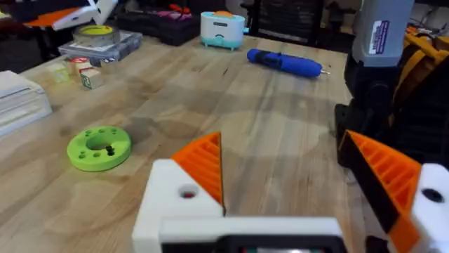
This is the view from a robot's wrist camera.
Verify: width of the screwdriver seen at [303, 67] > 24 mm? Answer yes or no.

Yes.

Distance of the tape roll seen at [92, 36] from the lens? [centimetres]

63.1 cm.

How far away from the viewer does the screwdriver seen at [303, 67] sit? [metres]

0.669 m.

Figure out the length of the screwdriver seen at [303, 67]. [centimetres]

23.5 cm.

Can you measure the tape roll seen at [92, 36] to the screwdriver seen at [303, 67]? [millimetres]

538 mm.

